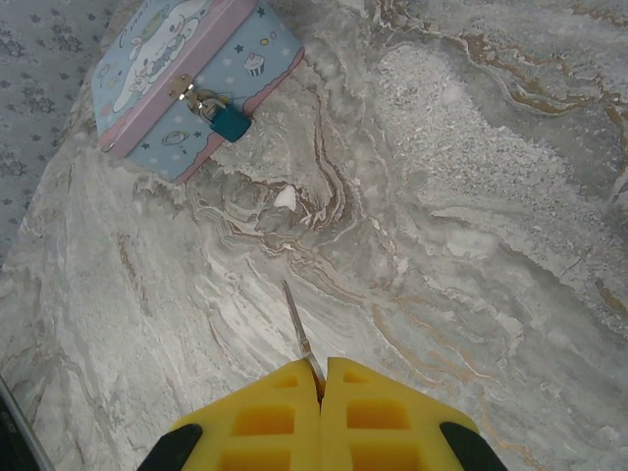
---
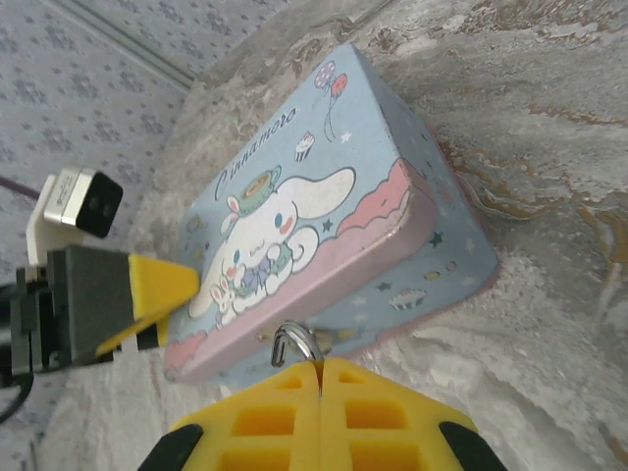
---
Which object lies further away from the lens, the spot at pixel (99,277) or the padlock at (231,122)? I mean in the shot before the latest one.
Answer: The farther one is the spot at pixel (99,277).
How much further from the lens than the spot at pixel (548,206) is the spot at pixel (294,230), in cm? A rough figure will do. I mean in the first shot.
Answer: About 9 cm further away.
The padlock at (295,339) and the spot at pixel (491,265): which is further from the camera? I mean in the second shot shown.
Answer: That would be the spot at pixel (491,265).
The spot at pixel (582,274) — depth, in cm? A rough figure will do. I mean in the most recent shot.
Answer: It's 15 cm away.
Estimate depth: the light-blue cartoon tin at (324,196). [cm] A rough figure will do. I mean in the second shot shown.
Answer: Its depth is about 16 cm.
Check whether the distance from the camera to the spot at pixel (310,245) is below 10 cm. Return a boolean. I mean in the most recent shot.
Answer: false
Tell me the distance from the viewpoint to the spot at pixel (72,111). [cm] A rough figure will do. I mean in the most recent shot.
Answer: That's 67 cm.
